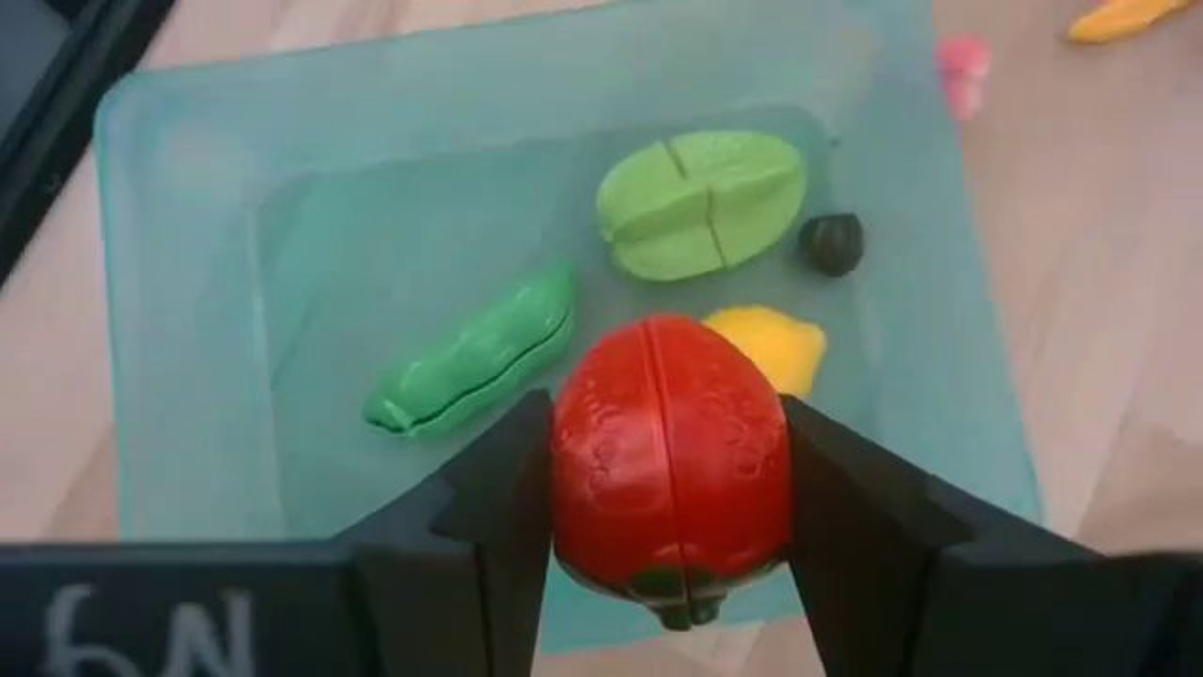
Tell me if the green pea pod at column 444, row 386 would slide into a 0.5 inches opening without touching the sides.
nope
Tell which is farther away: the yellow lemon at column 782, row 345 or the red fruit at column 670, row 444.
the yellow lemon
Say the depth of the green pea pod at column 444, row 386.
8.0 inches
real length of the green pea pod at column 444, row 386?
3.1 inches
